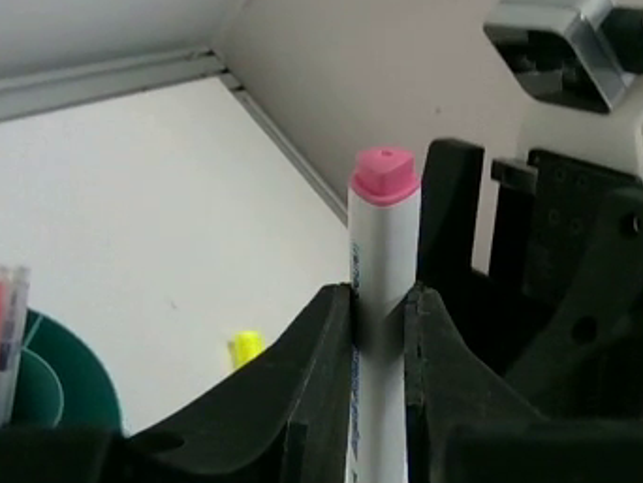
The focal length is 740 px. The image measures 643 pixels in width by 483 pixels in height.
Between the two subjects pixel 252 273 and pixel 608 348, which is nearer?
pixel 608 348

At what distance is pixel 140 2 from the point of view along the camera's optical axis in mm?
793

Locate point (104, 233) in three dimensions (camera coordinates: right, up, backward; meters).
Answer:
(-0.184, 0.007, -0.657)

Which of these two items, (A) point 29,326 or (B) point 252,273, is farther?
(B) point 252,273

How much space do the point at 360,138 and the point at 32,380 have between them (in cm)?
58.5

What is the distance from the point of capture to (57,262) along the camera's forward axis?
0.613 m

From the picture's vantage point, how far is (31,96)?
0.726 meters

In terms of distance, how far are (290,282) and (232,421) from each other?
0.675m

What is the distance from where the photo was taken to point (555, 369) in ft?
0.682

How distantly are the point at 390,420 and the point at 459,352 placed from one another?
0.198 feet

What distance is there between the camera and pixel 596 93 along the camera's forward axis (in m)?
0.225

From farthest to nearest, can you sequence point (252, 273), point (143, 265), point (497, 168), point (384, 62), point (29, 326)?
point (384, 62), point (252, 273), point (143, 265), point (29, 326), point (497, 168)

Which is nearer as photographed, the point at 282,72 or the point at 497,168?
the point at 497,168

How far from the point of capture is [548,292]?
0.819 ft

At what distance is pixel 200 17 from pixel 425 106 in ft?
0.968

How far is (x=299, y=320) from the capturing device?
0.403 ft

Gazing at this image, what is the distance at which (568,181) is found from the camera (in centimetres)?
23.6

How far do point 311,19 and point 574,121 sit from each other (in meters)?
0.717

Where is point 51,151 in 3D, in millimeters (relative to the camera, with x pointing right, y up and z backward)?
(-236, 81, -678)

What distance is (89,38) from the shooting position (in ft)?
2.567

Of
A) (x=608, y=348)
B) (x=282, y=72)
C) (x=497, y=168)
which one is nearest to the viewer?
(x=608, y=348)

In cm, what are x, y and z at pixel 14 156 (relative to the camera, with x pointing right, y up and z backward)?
(-25.7, 7.2, -65.0)

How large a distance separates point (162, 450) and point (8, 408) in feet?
1.270
